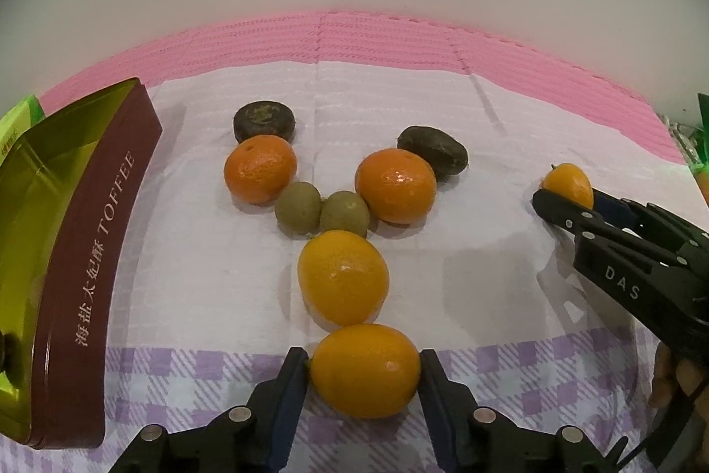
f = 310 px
> If the robot must leave behind whichever item appears nearer the bottom of the photo, which of the dark fruit at (447, 156) or the orange at (363, 367) does it take?
the dark fruit
> To stretch a string straight from the camera to one object, which needs the longer string, the dark fruit at (447, 156) or the orange at (363, 367)?
the dark fruit
